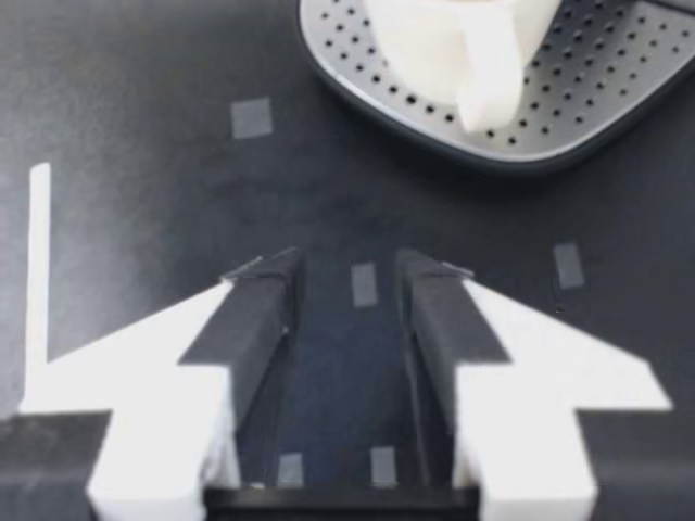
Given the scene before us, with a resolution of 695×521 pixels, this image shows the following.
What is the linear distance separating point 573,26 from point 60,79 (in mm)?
250

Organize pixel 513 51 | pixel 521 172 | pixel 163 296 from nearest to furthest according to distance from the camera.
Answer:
pixel 513 51 < pixel 521 172 < pixel 163 296

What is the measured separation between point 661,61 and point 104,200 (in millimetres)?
256

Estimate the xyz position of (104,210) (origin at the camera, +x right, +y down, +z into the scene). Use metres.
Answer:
(-0.115, -0.029, 0.333)

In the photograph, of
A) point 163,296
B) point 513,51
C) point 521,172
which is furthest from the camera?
point 163,296

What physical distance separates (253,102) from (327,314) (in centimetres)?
11.1

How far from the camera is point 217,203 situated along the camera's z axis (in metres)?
0.327

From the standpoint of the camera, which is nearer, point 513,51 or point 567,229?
point 513,51

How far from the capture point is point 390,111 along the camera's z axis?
0.288 meters

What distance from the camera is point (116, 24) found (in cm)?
35.7

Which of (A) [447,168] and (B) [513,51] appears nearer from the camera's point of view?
(B) [513,51]

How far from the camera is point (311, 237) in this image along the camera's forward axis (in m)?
0.317

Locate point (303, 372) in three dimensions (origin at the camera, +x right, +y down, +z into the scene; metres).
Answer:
(-0.018, 0.045, 0.303)

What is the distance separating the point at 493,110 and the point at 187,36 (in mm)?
197

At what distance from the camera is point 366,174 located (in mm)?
321

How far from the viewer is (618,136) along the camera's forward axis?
31.0cm

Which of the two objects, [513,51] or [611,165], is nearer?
[513,51]

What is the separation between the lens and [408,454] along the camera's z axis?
289 millimetres

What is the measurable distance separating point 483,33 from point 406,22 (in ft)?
0.116

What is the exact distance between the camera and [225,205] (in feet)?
1.070

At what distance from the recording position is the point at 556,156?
27.9cm

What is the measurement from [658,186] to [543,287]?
0.224 ft

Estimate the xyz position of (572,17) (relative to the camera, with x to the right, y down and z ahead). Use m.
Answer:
(0.097, -0.107, 0.292)
